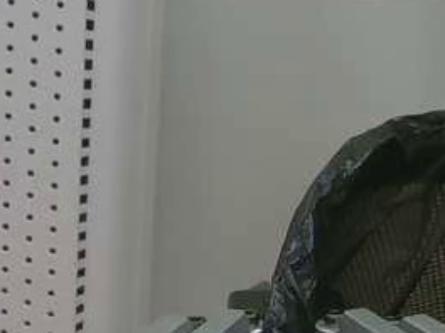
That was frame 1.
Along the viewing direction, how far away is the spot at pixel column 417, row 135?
25.6cm.
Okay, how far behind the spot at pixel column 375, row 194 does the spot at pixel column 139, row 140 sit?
29.1cm.
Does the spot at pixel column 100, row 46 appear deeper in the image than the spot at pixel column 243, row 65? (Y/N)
N.
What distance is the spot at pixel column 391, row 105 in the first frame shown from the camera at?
98.5cm.
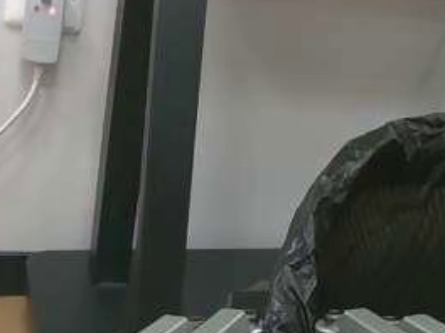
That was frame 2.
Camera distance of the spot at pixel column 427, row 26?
92.5cm.
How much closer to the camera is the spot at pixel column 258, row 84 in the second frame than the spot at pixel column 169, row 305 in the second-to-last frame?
15.8cm.
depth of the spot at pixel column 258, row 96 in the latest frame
88.9cm.
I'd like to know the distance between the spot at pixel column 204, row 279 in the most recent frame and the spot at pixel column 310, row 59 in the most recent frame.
32.6cm.
